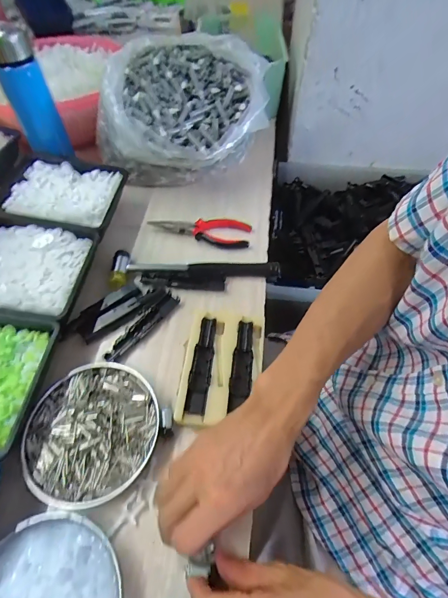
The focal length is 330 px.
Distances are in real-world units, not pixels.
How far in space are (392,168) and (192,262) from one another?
20.82 inches

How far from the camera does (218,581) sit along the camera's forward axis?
10.60 inches

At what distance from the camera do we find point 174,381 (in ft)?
1.293

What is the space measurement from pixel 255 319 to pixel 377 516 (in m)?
0.263

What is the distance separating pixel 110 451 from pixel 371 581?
0.325 m

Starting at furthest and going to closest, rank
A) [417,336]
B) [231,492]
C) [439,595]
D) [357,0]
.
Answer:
[357,0], [439,595], [417,336], [231,492]

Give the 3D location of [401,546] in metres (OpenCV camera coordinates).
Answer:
(0.193, 0.269, 0.359)

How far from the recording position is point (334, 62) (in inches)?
23.65

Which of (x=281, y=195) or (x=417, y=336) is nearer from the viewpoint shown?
(x=417, y=336)

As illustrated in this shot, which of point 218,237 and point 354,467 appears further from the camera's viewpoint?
point 218,237

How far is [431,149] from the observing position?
688mm

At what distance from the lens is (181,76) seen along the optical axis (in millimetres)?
545

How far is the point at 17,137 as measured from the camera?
591 mm

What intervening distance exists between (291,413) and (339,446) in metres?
0.180

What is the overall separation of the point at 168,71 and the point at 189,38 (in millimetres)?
77

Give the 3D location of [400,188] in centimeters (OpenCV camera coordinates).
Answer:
(37.1, -23.1, 69.1)

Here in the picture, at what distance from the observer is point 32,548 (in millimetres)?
286

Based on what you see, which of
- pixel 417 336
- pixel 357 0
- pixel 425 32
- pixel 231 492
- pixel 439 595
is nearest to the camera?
pixel 231 492

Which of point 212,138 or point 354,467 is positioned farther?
point 212,138

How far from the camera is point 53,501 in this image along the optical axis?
30.2 centimetres

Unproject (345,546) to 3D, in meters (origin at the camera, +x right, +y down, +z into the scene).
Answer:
(0.141, 0.286, 0.382)

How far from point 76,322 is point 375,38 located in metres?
0.667

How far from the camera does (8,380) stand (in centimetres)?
35.0
